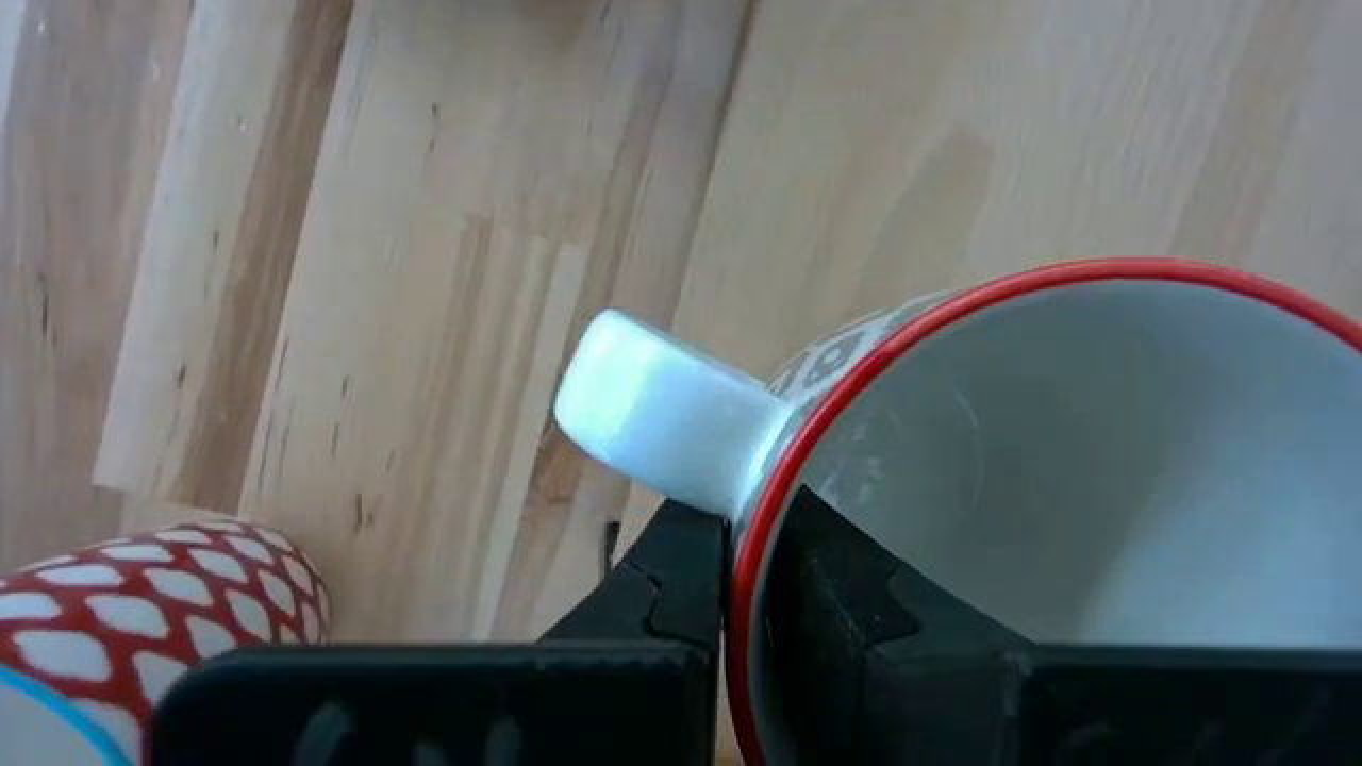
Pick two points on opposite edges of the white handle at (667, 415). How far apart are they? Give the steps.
Physical size ≈ 1.8 cm
Endpoints: (635, 480), (699, 352)
Apparent size = √((699 - 635)² + (480 - 352)²) = 143 px
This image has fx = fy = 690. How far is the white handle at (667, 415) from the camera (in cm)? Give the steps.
Depth = focal length × physical size / apparent size = 690 × 1.8 / 143 = 8.7 cm
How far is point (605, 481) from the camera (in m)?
0.232
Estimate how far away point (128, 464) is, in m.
0.216
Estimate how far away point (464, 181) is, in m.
0.217
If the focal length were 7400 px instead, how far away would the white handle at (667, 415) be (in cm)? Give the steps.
Depth = focal length × physical size / apparent size = 7400 × 1.8 / 143 = 93.1 cm
